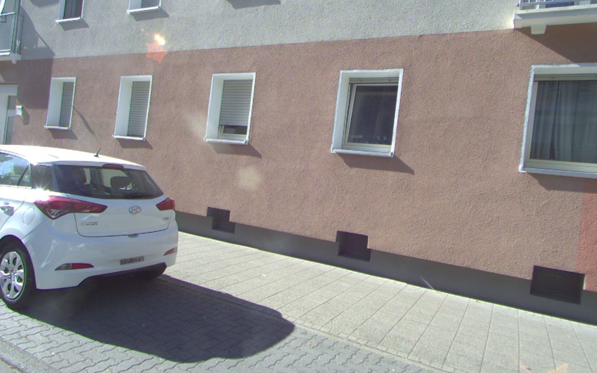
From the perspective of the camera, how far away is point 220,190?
26.1 feet

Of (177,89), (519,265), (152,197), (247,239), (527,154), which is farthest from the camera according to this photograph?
(177,89)

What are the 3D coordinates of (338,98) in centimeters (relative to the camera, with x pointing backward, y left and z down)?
(-683, -68, -144)

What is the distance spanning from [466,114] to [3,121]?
44.6ft

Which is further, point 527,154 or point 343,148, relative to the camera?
point 343,148

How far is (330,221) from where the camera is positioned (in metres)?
6.81

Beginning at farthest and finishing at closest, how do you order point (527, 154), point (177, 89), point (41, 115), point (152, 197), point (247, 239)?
point (41, 115) > point (177, 89) > point (247, 239) > point (527, 154) > point (152, 197)

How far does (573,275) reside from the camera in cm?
549

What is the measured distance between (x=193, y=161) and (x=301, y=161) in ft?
8.17

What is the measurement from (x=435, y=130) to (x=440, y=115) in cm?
22

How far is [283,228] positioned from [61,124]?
773 cm

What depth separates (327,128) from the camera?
22.7 ft

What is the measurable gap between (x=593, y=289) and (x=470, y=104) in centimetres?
279

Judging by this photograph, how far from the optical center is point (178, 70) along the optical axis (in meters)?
8.63

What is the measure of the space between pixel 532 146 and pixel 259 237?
4.75 m

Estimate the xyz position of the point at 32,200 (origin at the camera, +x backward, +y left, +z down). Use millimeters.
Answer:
(-3726, 2457, 129)

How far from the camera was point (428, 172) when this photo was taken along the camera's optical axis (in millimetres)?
6113

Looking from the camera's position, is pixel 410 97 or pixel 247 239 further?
pixel 247 239

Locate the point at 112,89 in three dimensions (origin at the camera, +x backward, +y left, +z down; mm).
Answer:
(-9654, 4471, -2241)

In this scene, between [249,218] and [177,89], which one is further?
[177,89]

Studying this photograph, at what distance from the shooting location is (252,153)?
7.64m

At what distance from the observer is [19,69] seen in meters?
11.6

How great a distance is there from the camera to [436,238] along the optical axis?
6.00 metres
